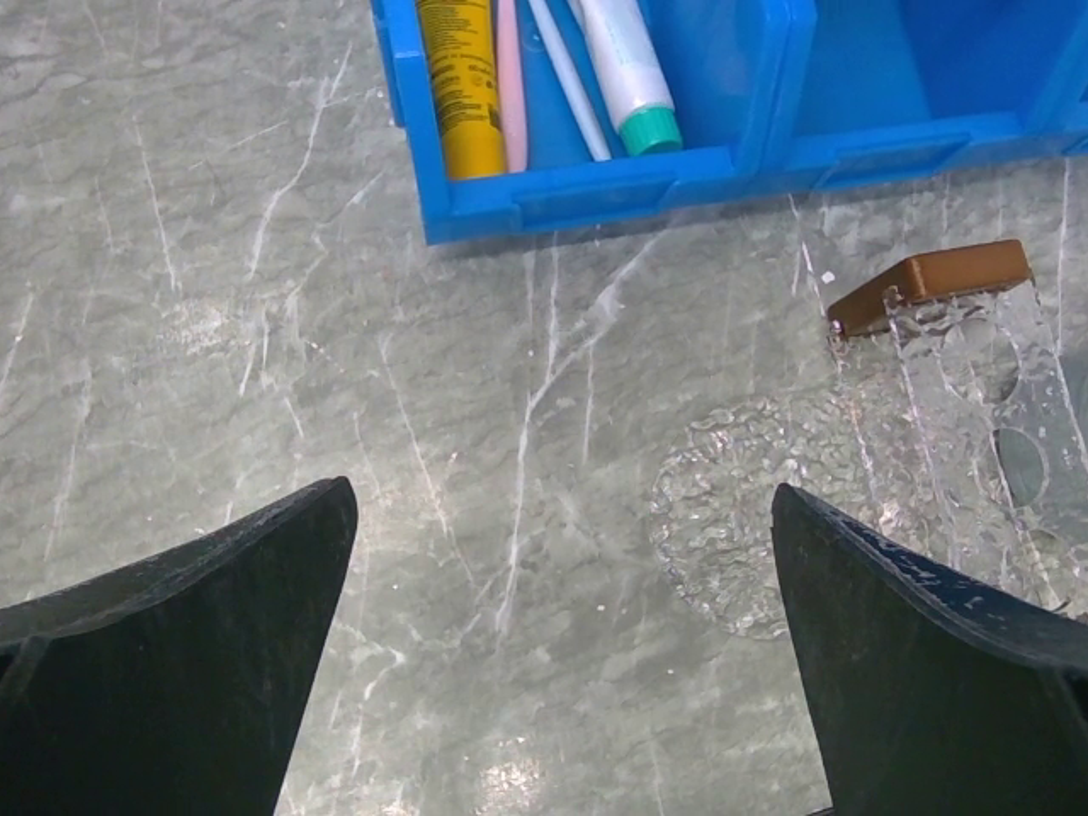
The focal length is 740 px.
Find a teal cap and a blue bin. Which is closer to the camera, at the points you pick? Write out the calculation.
Teal cap: pixel (648, 128), depth: about 35.0 cm
Blue bin: pixel (838, 94), depth: about 40.6 cm
Comparison: 35.0 < 40.6
Closer to the camera: teal cap
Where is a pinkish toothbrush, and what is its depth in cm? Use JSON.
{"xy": [509, 41], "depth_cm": 37.1}
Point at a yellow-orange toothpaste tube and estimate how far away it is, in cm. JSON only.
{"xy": [473, 97], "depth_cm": 34.2}
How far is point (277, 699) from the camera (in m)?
0.115
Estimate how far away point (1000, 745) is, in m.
0.066
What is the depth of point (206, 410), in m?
0.332
